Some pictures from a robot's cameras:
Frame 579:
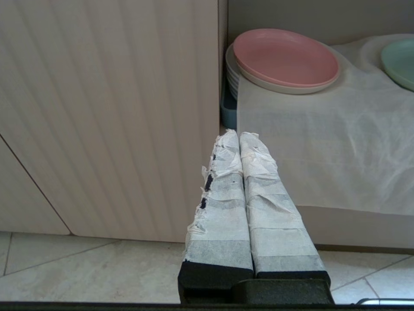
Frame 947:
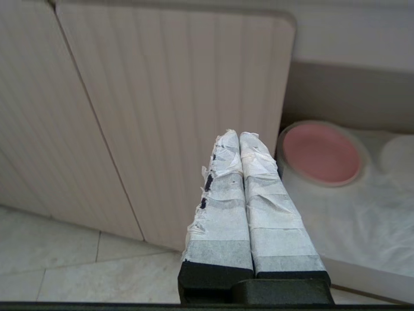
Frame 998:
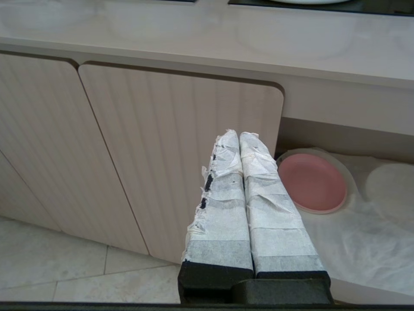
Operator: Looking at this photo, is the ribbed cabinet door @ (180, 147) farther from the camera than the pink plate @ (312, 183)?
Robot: No
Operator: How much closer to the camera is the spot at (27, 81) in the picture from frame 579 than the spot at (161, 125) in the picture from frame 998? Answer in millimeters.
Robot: 167 millimeters
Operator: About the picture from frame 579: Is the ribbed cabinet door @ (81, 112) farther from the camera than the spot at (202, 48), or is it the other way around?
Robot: The ribbed cabinet door @ (81, 112)
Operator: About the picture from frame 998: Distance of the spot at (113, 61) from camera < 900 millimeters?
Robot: Yes
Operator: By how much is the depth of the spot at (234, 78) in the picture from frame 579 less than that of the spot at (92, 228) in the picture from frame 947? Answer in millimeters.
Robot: 602 millimeters
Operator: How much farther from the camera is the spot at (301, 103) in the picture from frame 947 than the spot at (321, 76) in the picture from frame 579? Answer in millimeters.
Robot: 404 millimeters
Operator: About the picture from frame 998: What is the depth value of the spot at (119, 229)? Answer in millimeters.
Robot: 1031 millimeters
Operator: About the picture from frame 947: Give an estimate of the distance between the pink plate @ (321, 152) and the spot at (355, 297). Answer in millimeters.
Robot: 540 millimeters
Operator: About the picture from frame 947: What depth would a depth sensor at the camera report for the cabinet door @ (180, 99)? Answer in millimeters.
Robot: 534 millimeters
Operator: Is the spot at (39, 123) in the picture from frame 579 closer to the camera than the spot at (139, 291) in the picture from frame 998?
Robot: Yes
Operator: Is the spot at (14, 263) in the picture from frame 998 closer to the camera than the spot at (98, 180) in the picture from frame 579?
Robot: No
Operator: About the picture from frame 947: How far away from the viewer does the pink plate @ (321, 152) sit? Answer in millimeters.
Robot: 745 millimeters
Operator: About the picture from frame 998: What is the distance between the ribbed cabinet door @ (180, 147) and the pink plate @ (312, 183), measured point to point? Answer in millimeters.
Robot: 427 millimeters
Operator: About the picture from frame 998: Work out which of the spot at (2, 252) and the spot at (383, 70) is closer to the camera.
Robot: The spot at (383, 70)
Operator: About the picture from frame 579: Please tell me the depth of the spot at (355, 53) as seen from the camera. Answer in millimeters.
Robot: 583 millimeters
